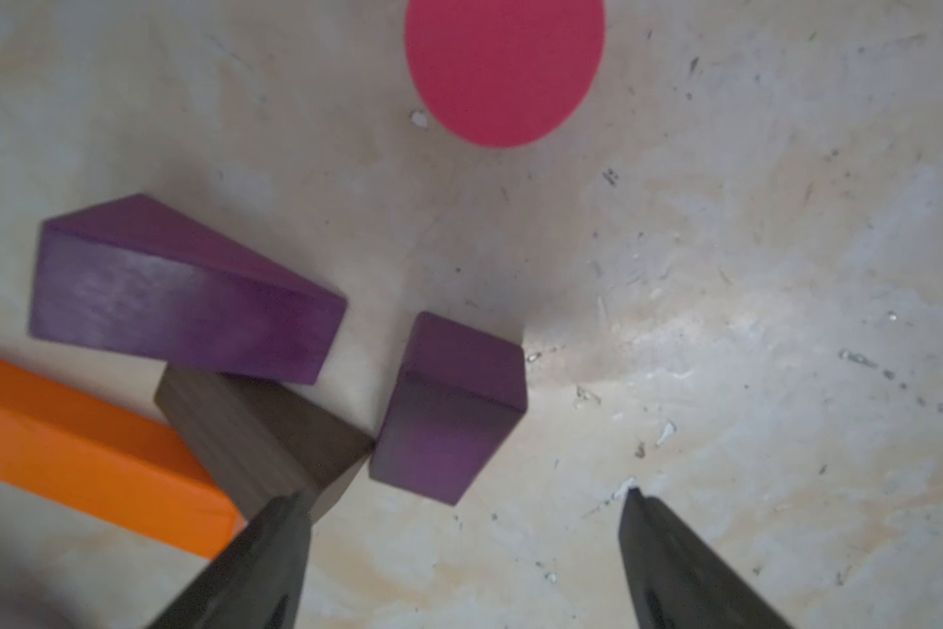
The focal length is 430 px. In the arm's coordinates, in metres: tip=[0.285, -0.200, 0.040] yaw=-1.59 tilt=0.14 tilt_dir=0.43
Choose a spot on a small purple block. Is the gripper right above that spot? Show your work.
Small purple block: pixel (450, 407)
Going straight down, the gripper lands at: (455, 464)
Error right in the picture ≈ -0.001 m
Error up in the picture ≈ 0.019 m
Picture right, in the arm's axes = (cos(yaw), sin(yaw)) = (cos(-1.59), sin(-1.59)) = (-0.019, -1.000)
Picture up, in the arm's axes = (-sin(yaw), cos(yaw)) = (1.000, -0.019)
Move = error right · picture right + error up · picture up = -0.001 · (-0.019, -1.000) + 0.019 · (1.000, -0.019) = (0.019, 0.001) m
Target = tip + move = (0.285, -0.200) + (0.019, 0.001) = (0.304, -0.199) m
Distance to move = √(0.019² + 0.001²) = 0.019 m
Lined up (within 0.02 m)? 0.019 < 0.02, so yes
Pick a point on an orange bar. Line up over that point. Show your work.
Orange bar: pixel (80, 458)
Going straight down, the gripper lands at: (455, 464)
Error right in the picture ≈ -0.110 m
Error up in the picture ≈ -0.010 m
Picture right, in the arm's axes = (cos(yaw), sin(yaw)) = (cos(-1.59), sin(-1.59)) = (-0.019, -1.000)
Picture up, in the arm's axes = (-sin(yaw), cos(yaw)) = (1.000, -0.019)
Move = error right · picture right + error up · picture up = -0.110 · (-0.019, -1.000) + (-0.010) · (1.000, -0.019) = (-0.008, 0.110) m
Target = tip + move = (0.285, -0.200) + (-0.008, 0.110) = (0.277, -0.090) m
Distance to move = √((-0.008)² + 0.110²) = 0.110 m
Lined up already (within 0.02 m)? 0.110 ≥ 0.02, so no
